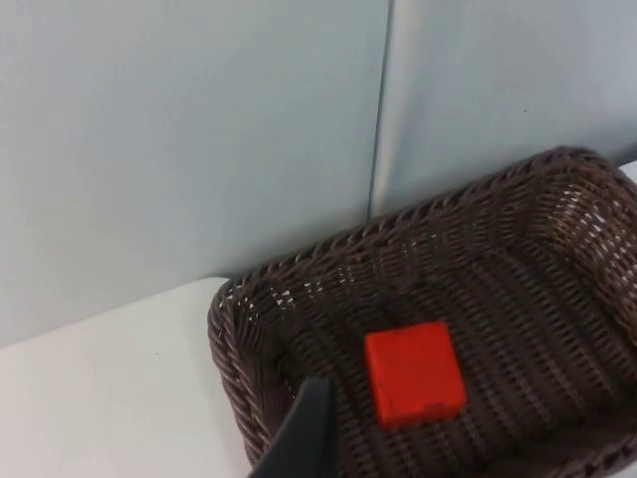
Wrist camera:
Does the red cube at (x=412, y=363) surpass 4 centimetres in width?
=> yes
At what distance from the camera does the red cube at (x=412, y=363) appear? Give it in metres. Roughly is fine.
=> 0.35 metres
